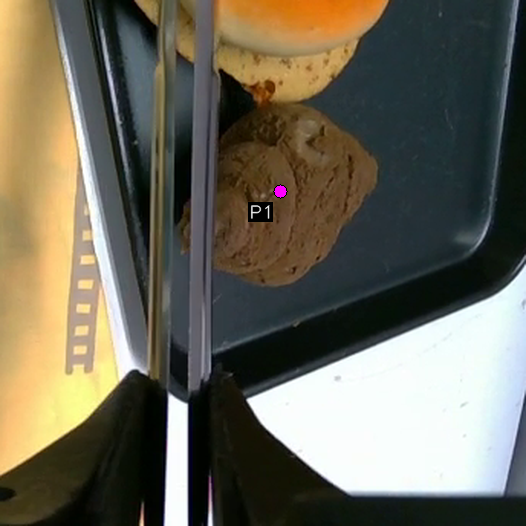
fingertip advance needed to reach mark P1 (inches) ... 3
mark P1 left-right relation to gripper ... right
